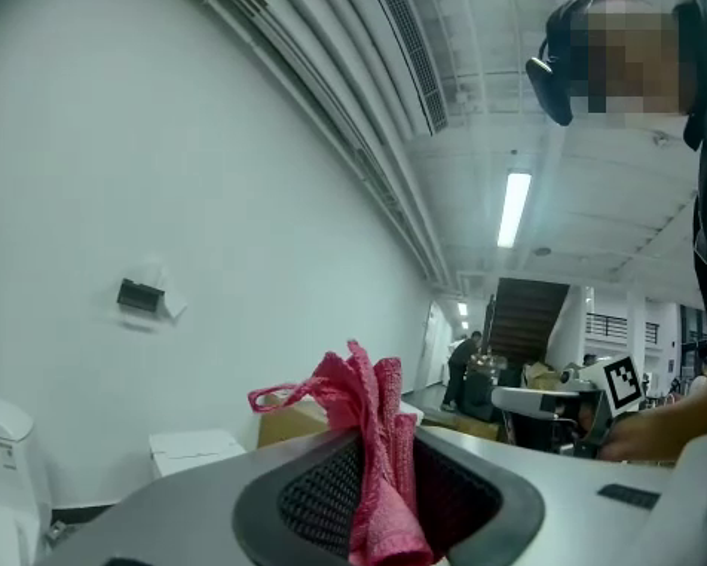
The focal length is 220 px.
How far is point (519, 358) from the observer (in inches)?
134.08

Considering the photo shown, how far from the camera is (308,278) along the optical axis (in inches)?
61.57

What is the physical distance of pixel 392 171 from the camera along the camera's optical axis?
1817mm

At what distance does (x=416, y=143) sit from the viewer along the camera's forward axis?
6.106ft

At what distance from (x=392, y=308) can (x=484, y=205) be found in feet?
5.264

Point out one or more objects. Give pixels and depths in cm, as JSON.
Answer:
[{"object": "cloth", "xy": [378, 471], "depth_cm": 7.3}]

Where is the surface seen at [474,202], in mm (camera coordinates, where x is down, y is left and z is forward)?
(-916, -1282, 2207)

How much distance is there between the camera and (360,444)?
8.1 centimetres

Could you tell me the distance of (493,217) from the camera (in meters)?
2.256

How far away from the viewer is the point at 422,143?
6.020 feet

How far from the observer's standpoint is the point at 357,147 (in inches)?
68.84

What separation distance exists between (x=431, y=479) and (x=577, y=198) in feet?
8.994

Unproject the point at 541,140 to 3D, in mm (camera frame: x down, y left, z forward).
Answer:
(-1196, -1401, 1289)

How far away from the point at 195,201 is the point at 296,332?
0.954 m

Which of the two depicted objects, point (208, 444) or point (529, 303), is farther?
point (529, 303)

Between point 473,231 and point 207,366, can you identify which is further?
point 473,231

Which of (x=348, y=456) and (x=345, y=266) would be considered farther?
(x=345, y=266)

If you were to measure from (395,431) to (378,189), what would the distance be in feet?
7.415
